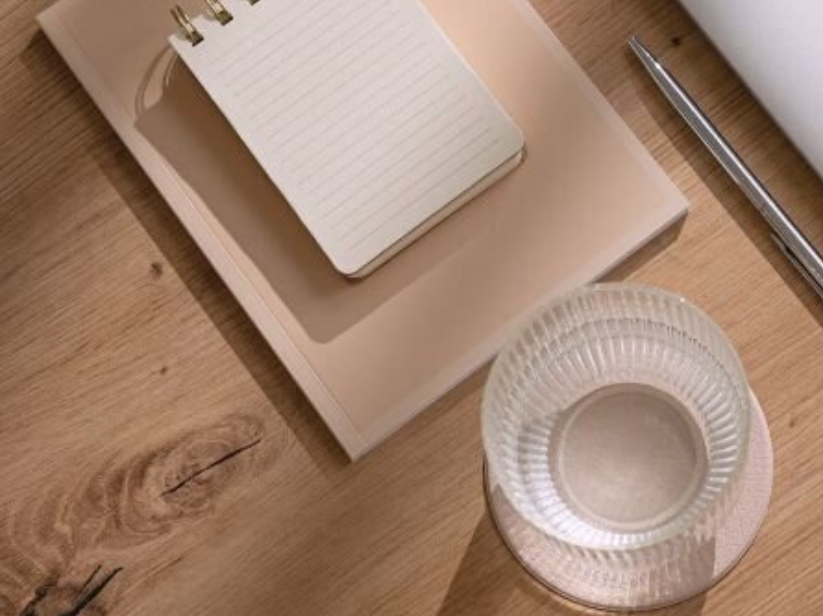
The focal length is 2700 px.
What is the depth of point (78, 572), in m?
1.01
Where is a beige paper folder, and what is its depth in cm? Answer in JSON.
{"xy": [263, 234], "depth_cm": 102.9}
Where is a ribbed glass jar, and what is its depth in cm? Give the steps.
Pixel: (614, 441)
Edge pixels: (603, 603), (629, 285)
Apparent size = sqrt((629 - 603)**2 + (603 - 285)**2) = 319 px
True size ~ 11.8 cm
Distance = focal length * true size / apparent size = 2700 * 11.8 / 319 = 99.9 cm
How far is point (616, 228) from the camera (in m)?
1.03
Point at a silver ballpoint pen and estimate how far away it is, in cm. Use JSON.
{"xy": [753, 193], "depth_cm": 103.0}
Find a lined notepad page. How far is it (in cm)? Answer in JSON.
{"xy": [352, 100], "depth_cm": 103.1}
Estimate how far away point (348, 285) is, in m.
1.03
